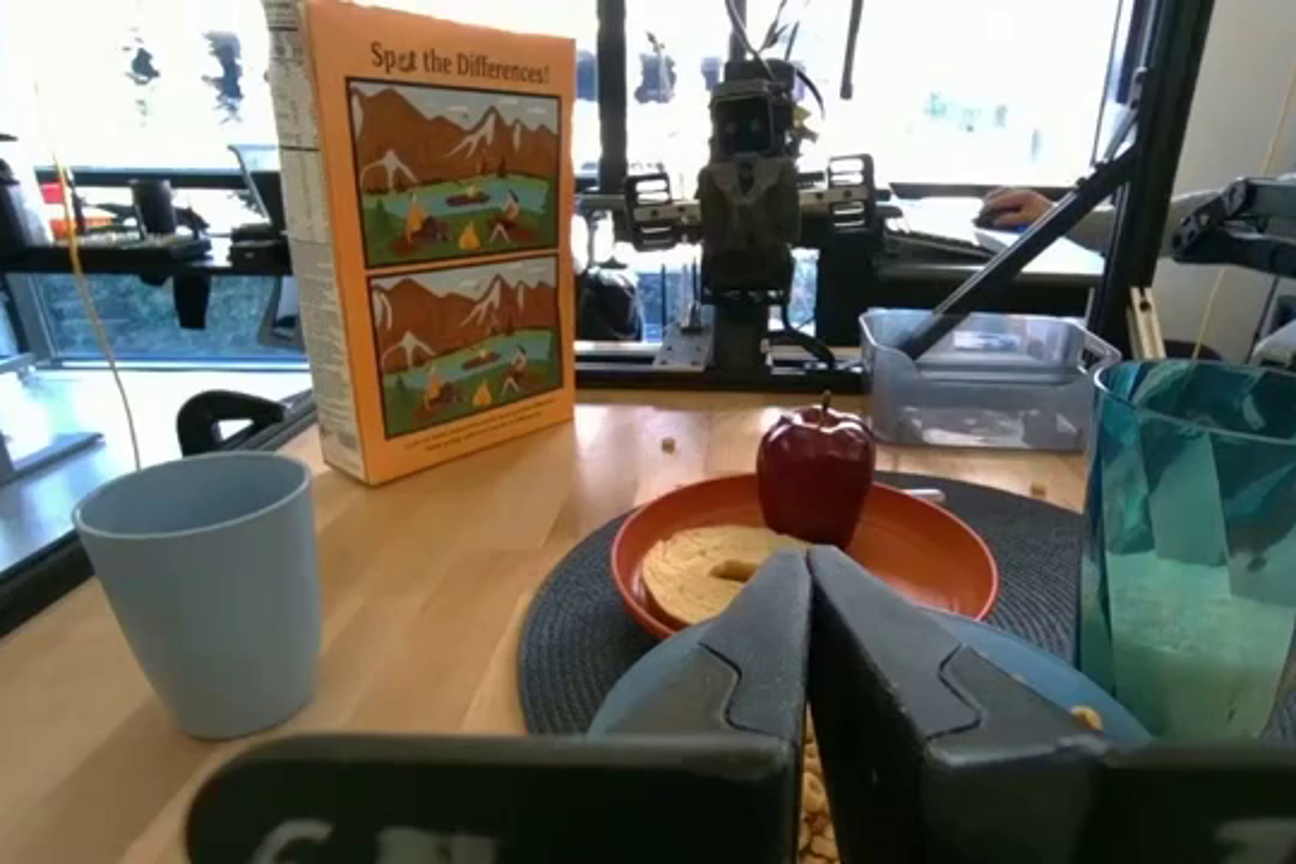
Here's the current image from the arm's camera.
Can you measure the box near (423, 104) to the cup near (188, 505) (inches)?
11.7

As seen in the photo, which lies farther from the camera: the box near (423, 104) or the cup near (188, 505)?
box

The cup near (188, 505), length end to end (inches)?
4.6

